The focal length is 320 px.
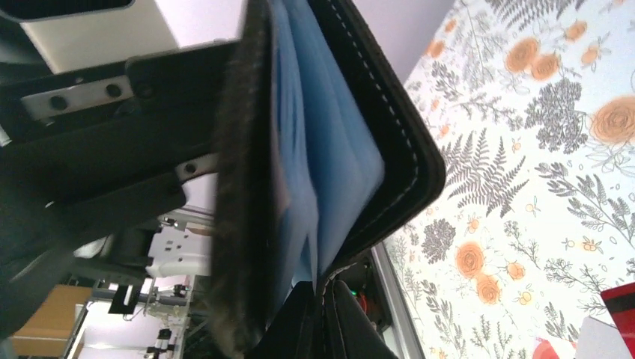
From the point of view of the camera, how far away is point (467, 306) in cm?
36.3

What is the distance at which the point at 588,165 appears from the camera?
0.287 metres

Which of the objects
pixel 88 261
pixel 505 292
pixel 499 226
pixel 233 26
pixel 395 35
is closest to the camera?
pixel 505 292

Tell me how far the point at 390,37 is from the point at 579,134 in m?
0.393

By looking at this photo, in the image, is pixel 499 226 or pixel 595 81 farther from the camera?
pixel 499 226

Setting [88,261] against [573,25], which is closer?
[573,25]

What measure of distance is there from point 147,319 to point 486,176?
3804mm

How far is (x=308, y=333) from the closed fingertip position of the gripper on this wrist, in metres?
0.031

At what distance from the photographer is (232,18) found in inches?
21.57

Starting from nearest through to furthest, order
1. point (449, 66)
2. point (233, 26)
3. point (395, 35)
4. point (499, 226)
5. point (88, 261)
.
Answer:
1. point (499, 226)
2. point (88, 261)
3. point (449, 66)
4. point (233, 26)
5. point (395, 35)

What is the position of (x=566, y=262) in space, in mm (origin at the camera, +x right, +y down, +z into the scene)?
(221, 71, 284)

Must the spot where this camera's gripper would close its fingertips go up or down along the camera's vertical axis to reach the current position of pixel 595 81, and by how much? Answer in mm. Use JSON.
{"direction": "up", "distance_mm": 129}

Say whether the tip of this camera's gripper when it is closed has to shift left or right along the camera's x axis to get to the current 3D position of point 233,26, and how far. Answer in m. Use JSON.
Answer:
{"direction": "left", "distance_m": 0.151}

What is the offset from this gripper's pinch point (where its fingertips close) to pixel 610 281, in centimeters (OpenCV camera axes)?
(22.9, 4.5, 15.7)

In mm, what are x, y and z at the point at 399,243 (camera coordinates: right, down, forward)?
(125, 95, 501)

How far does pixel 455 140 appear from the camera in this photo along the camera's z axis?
1.463ft

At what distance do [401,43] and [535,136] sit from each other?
35.3 centimetres

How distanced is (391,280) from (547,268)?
9.26 inches

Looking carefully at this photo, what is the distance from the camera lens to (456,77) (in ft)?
1.563

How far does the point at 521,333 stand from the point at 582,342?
2.05 inches

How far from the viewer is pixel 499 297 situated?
33.2cm

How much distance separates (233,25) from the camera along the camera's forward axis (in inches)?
21.84

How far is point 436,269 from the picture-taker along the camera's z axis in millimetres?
420

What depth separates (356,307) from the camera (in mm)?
73

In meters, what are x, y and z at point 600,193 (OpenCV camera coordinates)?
(0.242, 0.009, 0.274)

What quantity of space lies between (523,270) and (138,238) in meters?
0.459
